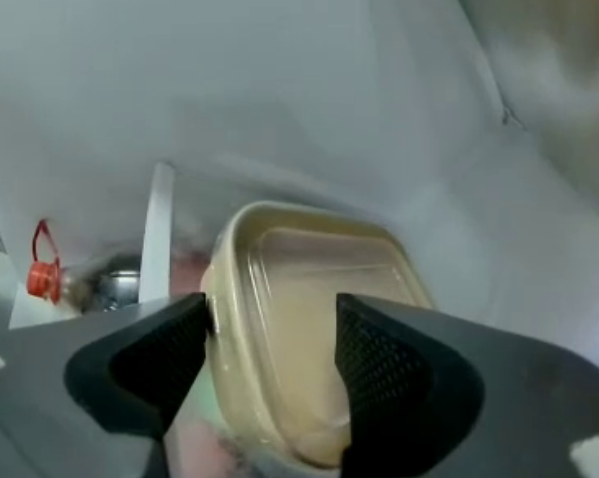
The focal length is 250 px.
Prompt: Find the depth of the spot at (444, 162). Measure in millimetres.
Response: 230 millimetres.

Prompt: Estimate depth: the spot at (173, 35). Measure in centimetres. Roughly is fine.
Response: 8 centimetres.

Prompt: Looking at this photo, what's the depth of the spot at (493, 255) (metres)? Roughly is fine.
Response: 0.23 metres.

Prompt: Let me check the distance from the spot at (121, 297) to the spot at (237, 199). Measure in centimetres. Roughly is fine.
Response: 12 centimetres.

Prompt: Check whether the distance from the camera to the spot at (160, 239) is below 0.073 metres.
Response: No.

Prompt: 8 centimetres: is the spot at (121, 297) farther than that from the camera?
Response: Yes.

